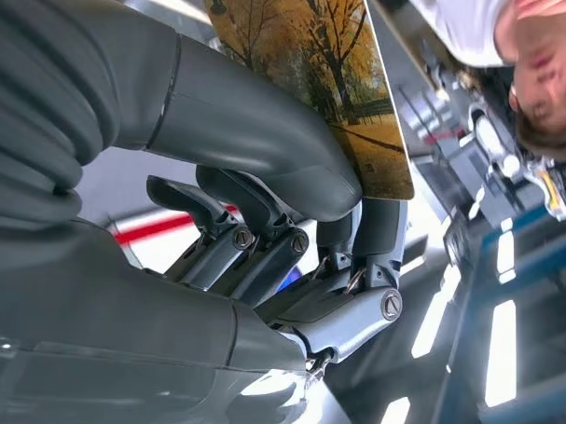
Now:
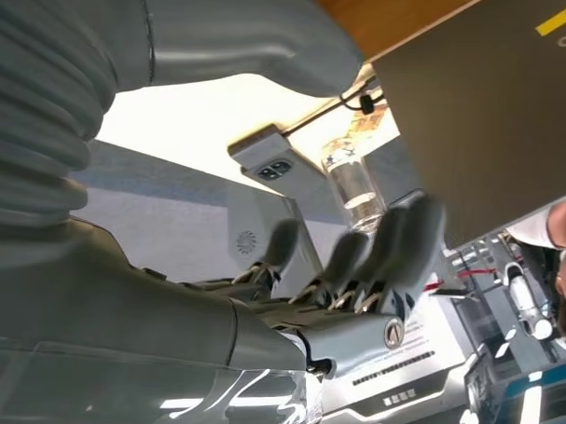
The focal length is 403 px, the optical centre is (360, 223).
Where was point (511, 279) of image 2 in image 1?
[475, 121]
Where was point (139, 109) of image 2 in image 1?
out of view
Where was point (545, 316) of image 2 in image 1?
[511, 151]
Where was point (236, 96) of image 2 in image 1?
out of view
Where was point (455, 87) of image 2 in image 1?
out of view
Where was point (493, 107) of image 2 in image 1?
out of view
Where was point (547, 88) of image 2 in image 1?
out of view
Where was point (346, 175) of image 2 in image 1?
out of view
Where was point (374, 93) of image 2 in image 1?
out of view
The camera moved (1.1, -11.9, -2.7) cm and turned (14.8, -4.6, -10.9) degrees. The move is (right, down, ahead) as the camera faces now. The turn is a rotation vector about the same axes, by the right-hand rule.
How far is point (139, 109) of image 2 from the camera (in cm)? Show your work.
Same point in image 1: out of view, so can't triangulate
Depth: about 39.5 cm
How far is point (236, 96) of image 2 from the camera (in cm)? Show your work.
Same point in image 1: out of view, so can't triangulate
Depth: about 43.5 cm
